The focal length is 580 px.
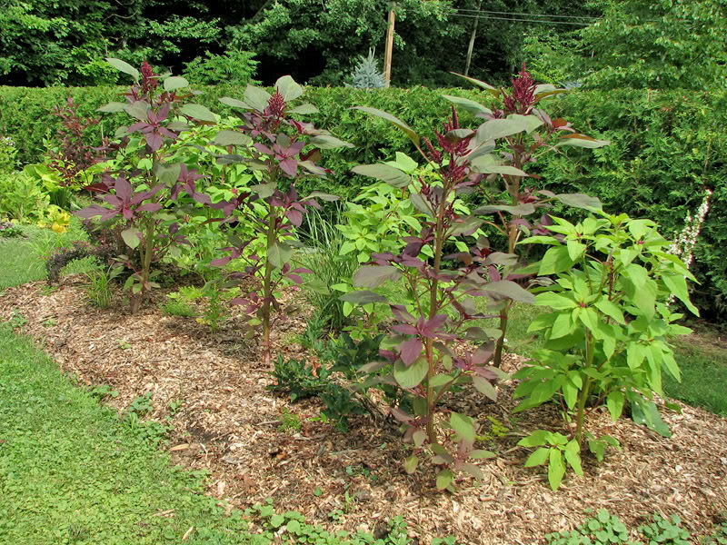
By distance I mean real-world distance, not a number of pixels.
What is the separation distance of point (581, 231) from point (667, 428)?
41.5 inches

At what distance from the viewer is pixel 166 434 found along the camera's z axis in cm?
281

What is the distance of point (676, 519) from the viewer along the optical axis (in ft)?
7.31

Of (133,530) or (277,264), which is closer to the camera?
(133,530)

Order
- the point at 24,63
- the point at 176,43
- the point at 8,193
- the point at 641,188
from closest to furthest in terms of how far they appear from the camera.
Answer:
the point at 641,188 < the point at 8,193 < the point at 24,63 < the point at 176,43

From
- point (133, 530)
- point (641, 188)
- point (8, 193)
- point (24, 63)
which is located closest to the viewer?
point (133, 530)

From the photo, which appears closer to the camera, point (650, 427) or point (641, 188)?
point (650, 427)

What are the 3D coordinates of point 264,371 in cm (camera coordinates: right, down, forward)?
(-57, 57, 331)

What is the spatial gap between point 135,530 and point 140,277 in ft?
6.71

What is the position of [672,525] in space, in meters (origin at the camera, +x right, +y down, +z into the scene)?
(1.19, 0.97, 2.21)

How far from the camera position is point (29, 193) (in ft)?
23.3

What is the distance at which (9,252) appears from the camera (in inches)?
221

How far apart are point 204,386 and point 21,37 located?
1848cm

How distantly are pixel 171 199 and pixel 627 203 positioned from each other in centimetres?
375

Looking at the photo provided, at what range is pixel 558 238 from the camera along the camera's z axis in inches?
102

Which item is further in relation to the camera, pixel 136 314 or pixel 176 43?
pixel 176 43

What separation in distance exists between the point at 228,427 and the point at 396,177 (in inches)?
60.6

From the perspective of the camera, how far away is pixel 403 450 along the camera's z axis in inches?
101

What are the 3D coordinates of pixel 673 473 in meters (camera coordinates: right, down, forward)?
(1.35, 0.87, 2.50)

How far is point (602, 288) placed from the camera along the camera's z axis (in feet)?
8.10

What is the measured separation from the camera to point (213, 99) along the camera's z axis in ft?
25.0

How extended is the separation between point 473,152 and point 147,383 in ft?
7.29

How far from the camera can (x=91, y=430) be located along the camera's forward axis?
281 centimetres
